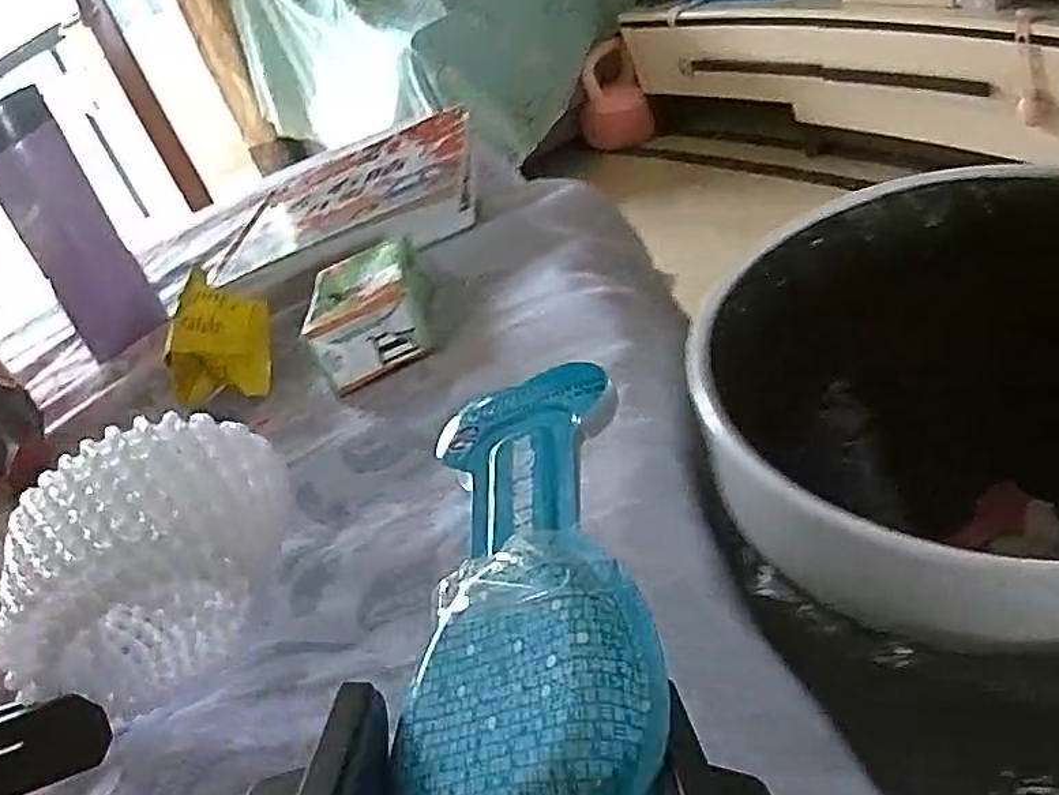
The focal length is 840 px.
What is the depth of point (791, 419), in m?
0.233
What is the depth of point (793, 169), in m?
1.369
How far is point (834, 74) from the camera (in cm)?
119.5
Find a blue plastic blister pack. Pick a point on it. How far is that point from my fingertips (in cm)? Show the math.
Where the fingertips would meet: at (505, 725), depth ≈ 12.9 cm
Blue plastic blister pack: at (530, 743), depth ≈ 9.1 cm
Forward = object depth - fingertip depth = 9.1 - 12.9 = -3.8 cm
Right of the fingertips ≈ 0.2 cm
Down from the fingertips ≈ -0.9 cm
Distance = √(forward² + right² + down²) = √((-3.8)² + 0.2² + (-0.9)²) = 3.9 cm
